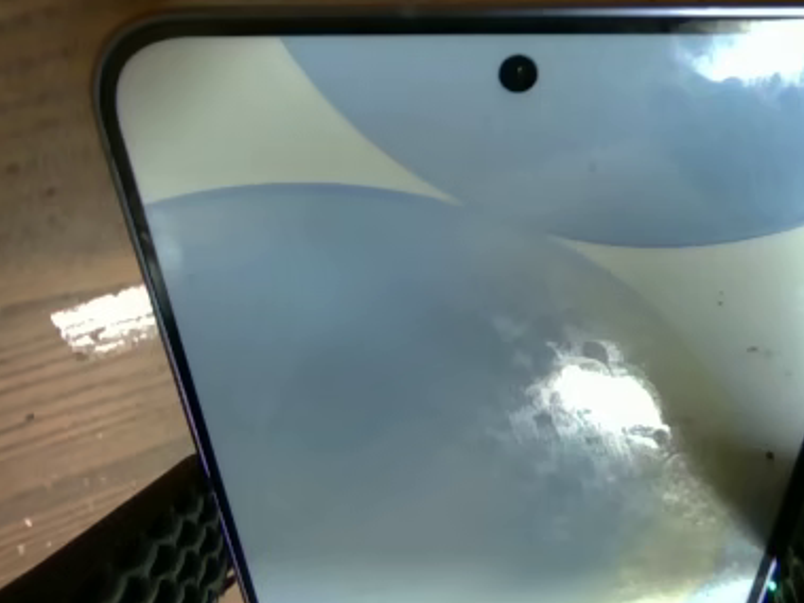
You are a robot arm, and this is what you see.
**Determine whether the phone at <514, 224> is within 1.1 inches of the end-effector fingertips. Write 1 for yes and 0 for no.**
0

